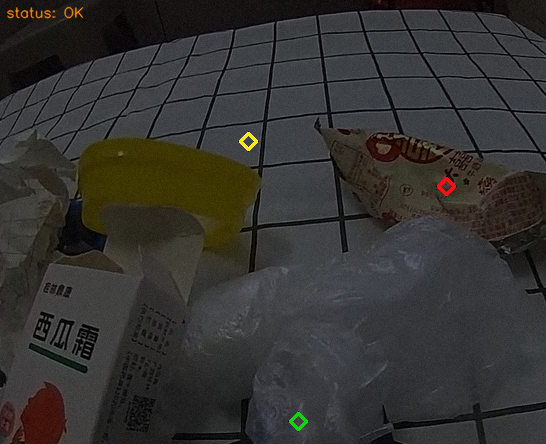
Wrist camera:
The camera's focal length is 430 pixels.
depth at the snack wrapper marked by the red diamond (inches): 6.7
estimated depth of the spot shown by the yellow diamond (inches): 9.7
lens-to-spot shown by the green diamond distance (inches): 3.5
